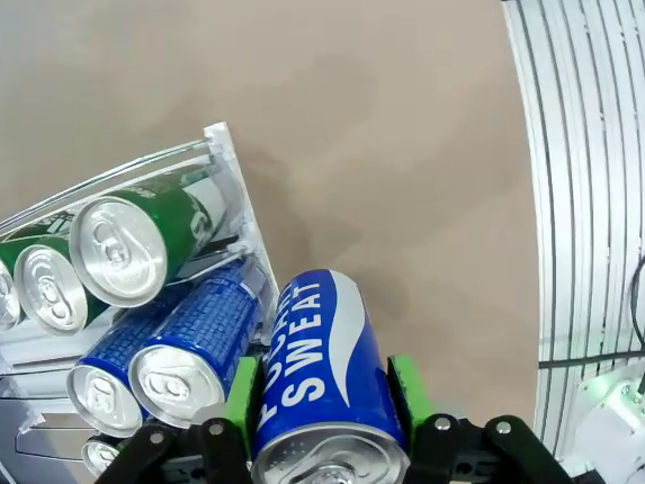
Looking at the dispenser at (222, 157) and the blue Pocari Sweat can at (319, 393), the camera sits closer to the blue Pocari Sweat can.
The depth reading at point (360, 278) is 32 cm.
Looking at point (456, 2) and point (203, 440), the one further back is point (456, 2).
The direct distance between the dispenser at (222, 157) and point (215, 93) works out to 5 cm.
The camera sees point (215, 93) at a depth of 28 cm.
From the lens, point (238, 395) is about 12 cm away.
